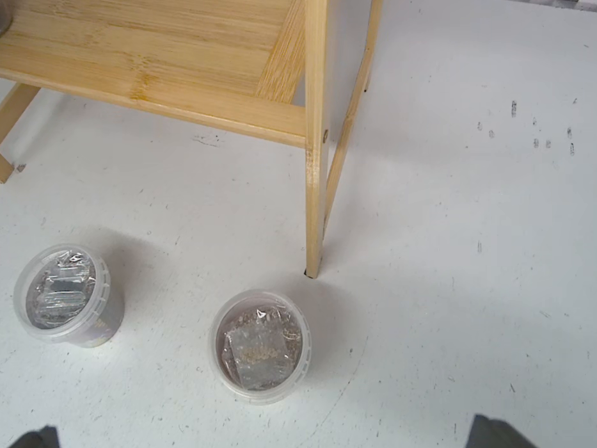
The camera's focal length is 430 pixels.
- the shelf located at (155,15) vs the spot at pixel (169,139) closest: The shelf located at (155,15)
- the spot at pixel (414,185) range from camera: 42 cm
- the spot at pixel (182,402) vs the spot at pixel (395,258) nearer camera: The spot at pixel (182,402)
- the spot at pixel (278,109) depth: 23 cm
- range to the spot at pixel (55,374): 33 cm
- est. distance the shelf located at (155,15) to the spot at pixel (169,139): 18 cm
